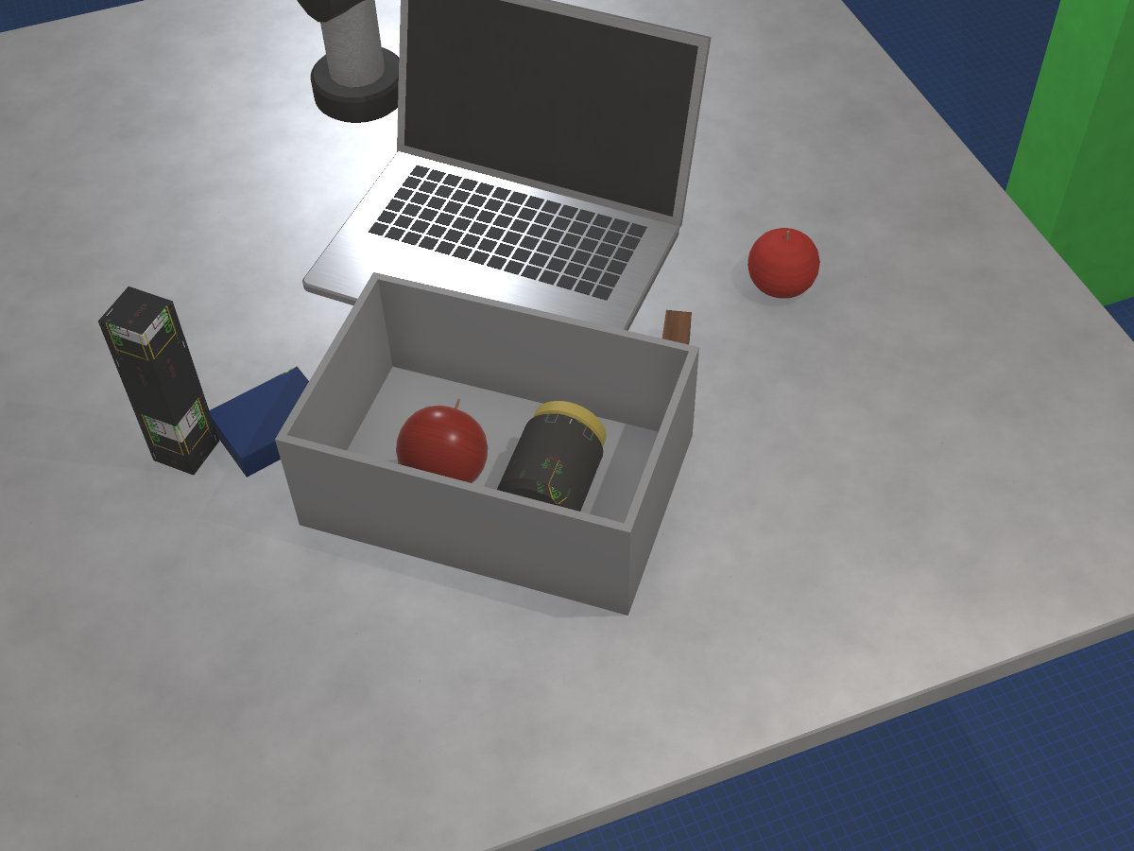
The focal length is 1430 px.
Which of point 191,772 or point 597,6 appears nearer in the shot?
point 191,772

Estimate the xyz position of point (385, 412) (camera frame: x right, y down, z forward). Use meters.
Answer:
(-0.168, -0.012, 1.321)

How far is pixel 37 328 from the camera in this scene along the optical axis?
140.1cm

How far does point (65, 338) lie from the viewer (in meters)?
1.39

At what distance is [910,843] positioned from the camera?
199.8 centimetres

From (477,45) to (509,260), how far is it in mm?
220

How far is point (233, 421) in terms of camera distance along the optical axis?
1.29 metres

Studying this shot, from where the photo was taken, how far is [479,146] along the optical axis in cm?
149.8

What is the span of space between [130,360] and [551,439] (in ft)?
1.16

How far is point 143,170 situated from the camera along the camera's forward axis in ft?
5.08

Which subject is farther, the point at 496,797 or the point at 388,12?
the point at 388,12

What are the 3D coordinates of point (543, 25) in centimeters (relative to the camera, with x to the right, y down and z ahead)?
(-2.3, -39.2, 139.9)

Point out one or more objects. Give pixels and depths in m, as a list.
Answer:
- laptop (529, 159): 1.483 m

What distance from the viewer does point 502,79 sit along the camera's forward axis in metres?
1.45

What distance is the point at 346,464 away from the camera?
1.15 m

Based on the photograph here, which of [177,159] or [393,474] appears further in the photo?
[177,159]

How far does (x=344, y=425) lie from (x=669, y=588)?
0.33m

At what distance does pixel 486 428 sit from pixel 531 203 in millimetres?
294
